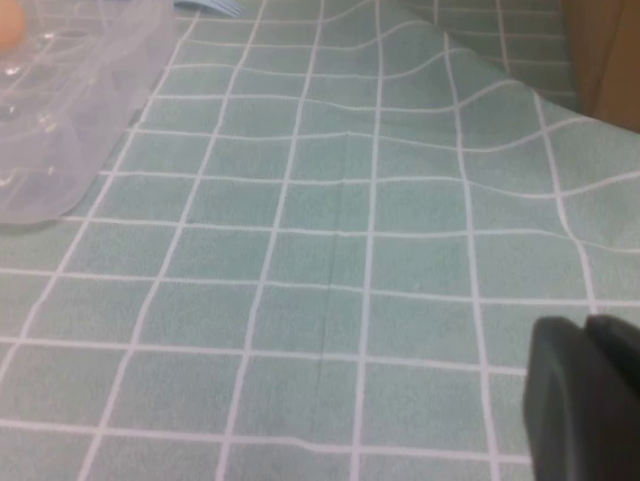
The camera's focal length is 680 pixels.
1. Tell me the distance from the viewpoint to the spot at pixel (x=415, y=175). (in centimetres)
approx. 35.7 cm
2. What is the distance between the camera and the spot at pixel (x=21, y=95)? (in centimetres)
approx. 42.4 cm
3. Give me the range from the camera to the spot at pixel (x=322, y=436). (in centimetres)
approx. 24.6 cm
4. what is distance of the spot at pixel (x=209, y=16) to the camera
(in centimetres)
approx. 51.1 cm
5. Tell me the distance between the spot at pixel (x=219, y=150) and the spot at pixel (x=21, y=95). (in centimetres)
approx. 14.1 cm
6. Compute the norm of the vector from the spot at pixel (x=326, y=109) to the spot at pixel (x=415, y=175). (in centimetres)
approx. 8.2 cm
